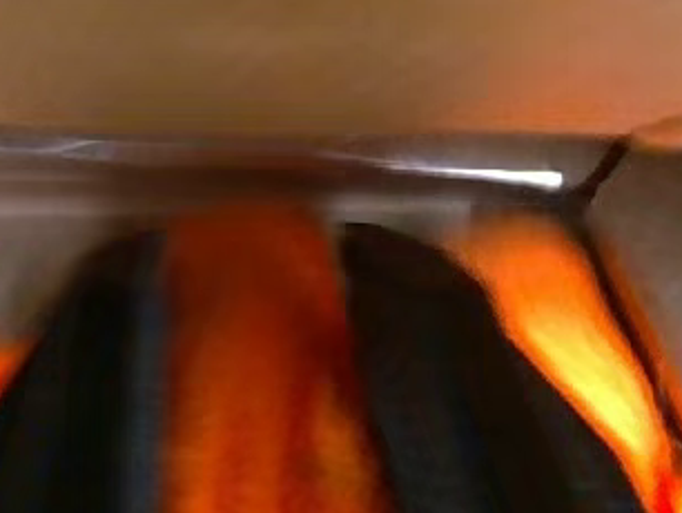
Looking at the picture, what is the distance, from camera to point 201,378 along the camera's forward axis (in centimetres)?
8.4

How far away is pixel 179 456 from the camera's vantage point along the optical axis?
0.256 feet

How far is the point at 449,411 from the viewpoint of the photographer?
0.074 meters

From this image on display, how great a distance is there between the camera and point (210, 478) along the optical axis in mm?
77

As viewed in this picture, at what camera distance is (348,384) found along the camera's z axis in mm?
85

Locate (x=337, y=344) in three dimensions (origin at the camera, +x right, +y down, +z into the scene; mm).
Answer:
(-1, 8, 88)

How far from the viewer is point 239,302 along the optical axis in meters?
0.089

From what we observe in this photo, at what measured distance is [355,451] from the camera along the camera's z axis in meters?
0.081

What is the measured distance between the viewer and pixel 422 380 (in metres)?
0.077

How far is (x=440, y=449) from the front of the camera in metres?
0.071
